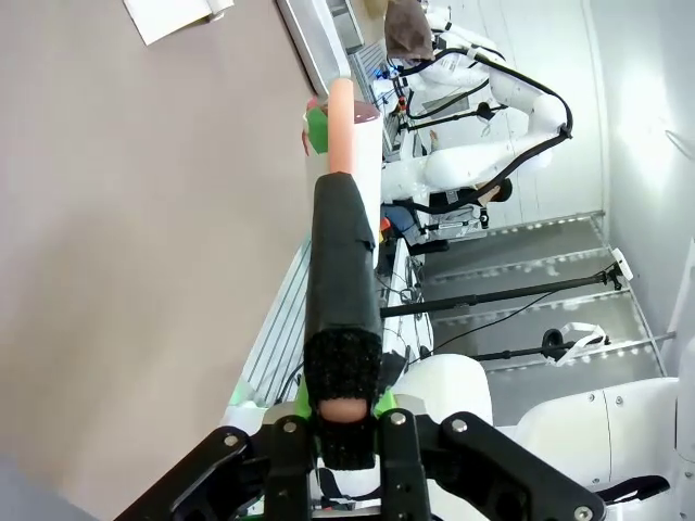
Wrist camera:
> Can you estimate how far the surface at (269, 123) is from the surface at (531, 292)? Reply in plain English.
The surface at (531, 292) and the surface at (269, 123) are 0.588 m apart.
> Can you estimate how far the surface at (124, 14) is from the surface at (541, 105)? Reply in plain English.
The surface at (541, 105) and the surface at (124, 14) are 0.982 m apart.
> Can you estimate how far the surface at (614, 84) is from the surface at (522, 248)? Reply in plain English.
The surface at (522, 248) and the surface at (614, 84) are 2.048 m apart.
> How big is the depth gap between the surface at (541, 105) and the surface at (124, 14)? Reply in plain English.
Compared with the surface at (124, 14), the surface at (541, 105) is farther from the lens by 0.620 m.
